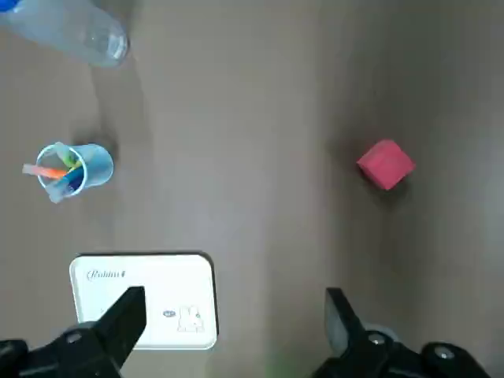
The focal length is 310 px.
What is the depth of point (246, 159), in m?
0.593
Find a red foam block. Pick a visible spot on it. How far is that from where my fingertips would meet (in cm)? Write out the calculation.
Where the fingertips would meet: at (237, 292), depth ≈ 15.6 cm
Red foam block: at (385, 164), depth ≈ 51.7 cm
Ahead = object depth − fingertip depth = 51.7 − 15.6 = 36.1 cm
Right of the fingertips ≈ 23.3 cm
Down from the fingertips ≈ -10.0 cm
Distance = √(ahead² + right² + down²) = √(36.1² + 23.3² + (-10.0)²) = 44.1 cm
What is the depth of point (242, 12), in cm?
54.4
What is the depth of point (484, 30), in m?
0.527
